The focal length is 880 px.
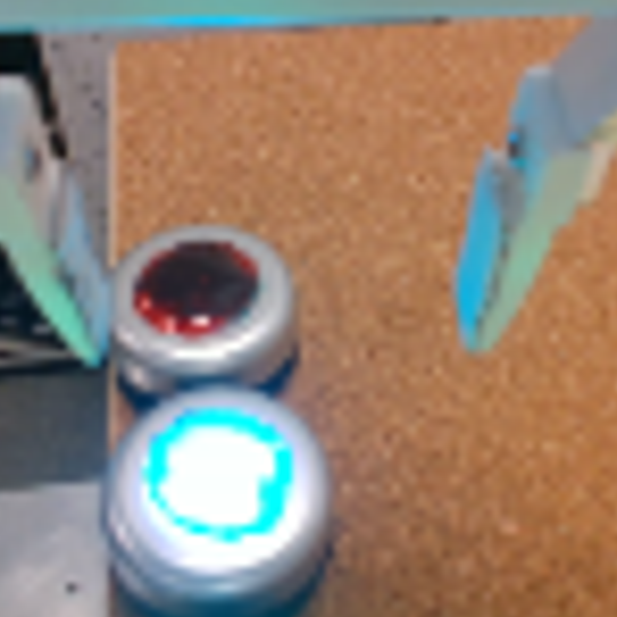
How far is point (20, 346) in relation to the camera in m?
1.678

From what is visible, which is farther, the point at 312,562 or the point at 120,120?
the point at 120,120

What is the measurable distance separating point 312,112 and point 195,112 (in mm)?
55

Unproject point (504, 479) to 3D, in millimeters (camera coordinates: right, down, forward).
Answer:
(66, 58, 296)

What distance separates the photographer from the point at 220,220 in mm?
370

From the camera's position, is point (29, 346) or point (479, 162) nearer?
point (479, 162)

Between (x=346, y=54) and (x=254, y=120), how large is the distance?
0.070m

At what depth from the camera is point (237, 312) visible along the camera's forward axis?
29.0cm

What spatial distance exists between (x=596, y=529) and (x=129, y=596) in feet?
0.487

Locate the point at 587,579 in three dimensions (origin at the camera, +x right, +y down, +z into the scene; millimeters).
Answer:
(86, 84, 275)

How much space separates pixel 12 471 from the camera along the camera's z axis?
1.645 meters

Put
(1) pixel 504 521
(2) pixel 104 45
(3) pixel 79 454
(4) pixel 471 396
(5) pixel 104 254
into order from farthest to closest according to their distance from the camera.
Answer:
(3) pixel 79 454 > (5) pixel 104 254 > (2) pixel 104 45 > (4) pixel 471 396 > (1) pixel 504 521

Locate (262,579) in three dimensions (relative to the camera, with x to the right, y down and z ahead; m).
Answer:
(-0.013, 0.074, 0.242)

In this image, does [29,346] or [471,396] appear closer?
[471,396]

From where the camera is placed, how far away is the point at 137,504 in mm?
245

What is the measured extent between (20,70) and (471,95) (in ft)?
3.859

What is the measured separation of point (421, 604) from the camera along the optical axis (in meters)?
0.269

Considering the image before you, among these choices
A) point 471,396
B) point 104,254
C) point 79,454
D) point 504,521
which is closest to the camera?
point 504,521

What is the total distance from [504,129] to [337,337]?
0.484ft

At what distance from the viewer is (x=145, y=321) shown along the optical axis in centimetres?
28.8

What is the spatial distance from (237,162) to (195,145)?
22mm

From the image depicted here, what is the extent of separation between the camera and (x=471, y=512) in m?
0.288

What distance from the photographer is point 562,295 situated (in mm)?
347
